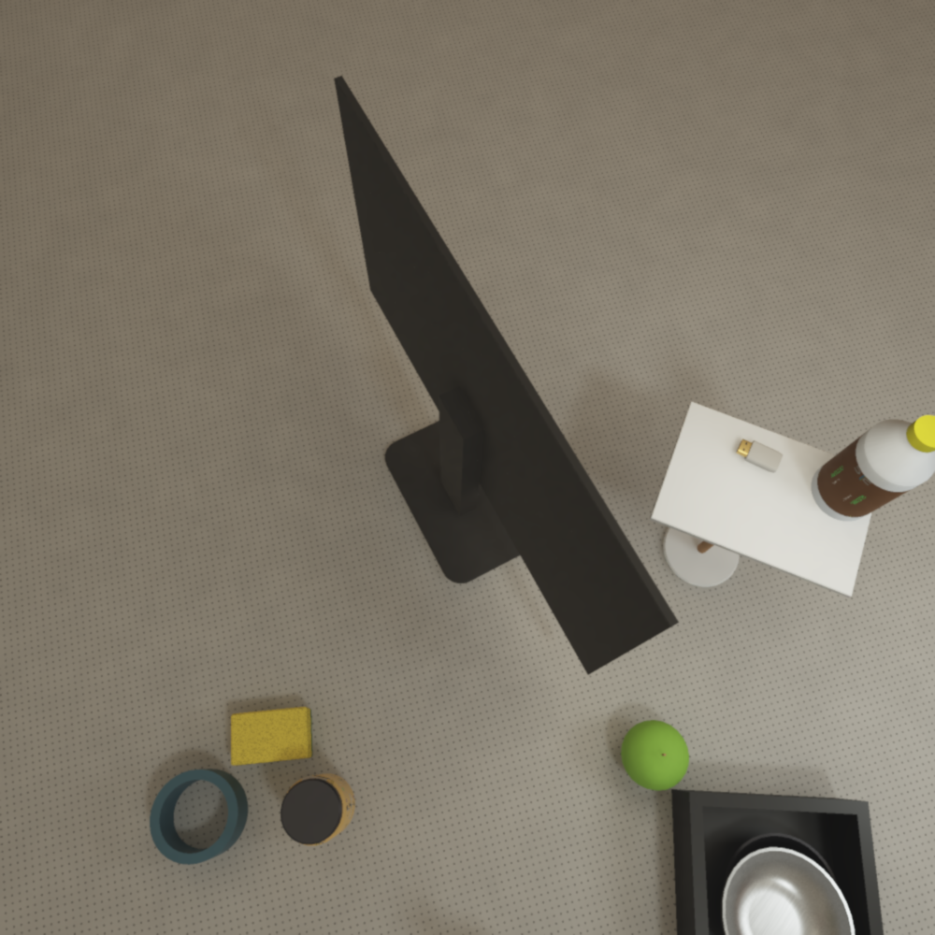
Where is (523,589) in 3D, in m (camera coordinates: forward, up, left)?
(1.022, -0.159, -0.073)

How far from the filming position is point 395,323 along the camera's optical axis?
98.8cm

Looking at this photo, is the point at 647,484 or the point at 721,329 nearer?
the point at 647,484

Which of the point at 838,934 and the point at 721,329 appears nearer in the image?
the point at 838,934

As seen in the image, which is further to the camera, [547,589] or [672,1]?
[672,1]

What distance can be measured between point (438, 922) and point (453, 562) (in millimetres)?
415

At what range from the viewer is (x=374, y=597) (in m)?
1.014

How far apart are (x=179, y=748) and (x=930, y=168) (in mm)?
1418

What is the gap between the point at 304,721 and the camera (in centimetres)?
92.4

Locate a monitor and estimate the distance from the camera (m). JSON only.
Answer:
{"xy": [489, 430], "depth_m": 0.787}

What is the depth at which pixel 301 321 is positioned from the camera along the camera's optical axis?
1.152 m

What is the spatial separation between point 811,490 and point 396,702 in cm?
54.3

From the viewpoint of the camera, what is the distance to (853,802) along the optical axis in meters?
0.871

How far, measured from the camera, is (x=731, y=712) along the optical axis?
3.195ft

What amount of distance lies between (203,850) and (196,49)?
48.79 inches

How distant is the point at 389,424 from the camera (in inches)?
43.23

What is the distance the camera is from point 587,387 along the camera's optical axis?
1125mm

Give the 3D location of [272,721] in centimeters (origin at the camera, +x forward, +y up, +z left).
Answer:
(92.3, -30.0, 23.0)
